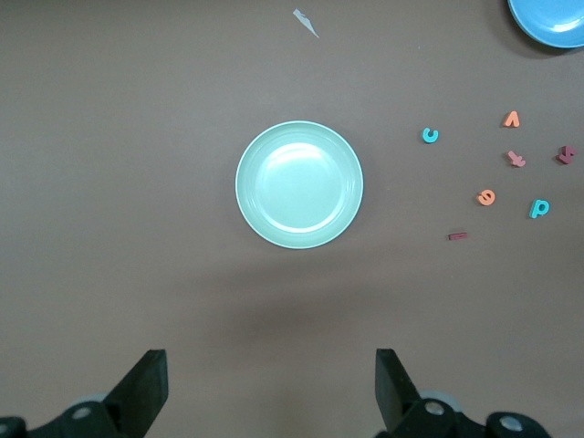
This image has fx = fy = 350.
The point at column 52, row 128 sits 553 millimetres from the camera.
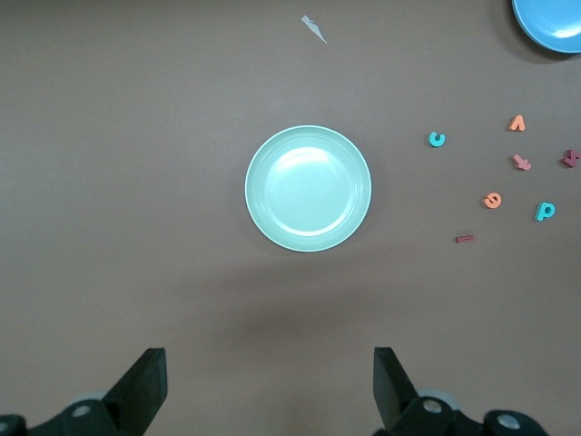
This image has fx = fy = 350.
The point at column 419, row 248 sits 589 millimetres from the camera.
